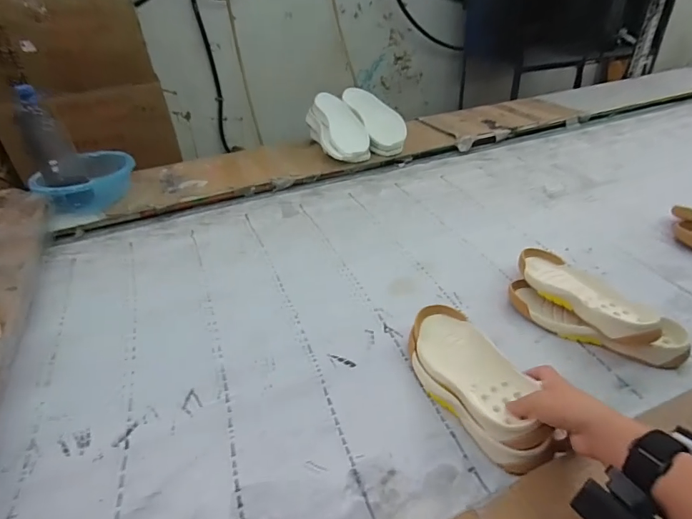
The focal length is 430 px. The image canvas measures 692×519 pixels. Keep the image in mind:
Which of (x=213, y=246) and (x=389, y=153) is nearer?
(x=213, y=246)

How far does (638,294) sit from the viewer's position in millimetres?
707

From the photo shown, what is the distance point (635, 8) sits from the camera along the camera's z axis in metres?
2.228

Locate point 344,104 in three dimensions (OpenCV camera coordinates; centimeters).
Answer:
(-0.5, -45.5, 127.4)

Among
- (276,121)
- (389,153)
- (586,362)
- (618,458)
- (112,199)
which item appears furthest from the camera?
(276,121)

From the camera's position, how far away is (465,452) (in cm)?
49.6

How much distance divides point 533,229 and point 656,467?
627mm

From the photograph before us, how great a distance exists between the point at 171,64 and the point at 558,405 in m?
2.314

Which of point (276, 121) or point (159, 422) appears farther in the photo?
point (276, 121)

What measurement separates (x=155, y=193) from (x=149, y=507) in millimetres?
769

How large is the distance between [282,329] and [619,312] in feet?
1.622

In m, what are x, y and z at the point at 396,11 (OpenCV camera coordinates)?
(0.282, -1.391, 2.425)

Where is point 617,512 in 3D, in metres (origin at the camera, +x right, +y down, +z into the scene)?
(0.207, 0.194, 0.331)

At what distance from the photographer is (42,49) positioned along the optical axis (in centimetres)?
164.6

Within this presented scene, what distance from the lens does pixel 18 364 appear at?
0.655 m

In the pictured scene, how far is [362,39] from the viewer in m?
2.465

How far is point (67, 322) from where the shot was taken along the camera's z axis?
73.0 cm

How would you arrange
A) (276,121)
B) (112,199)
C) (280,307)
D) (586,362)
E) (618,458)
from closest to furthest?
(618,458)
(586,362)
(280,307)
(112,199)
(276,121)

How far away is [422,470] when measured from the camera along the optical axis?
1.571ft

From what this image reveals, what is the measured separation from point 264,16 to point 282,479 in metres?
2.135

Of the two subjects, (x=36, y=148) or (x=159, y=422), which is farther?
(x=36, y=148)

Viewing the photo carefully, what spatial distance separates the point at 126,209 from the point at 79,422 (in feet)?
1.833

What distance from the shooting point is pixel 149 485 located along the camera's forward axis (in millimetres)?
493
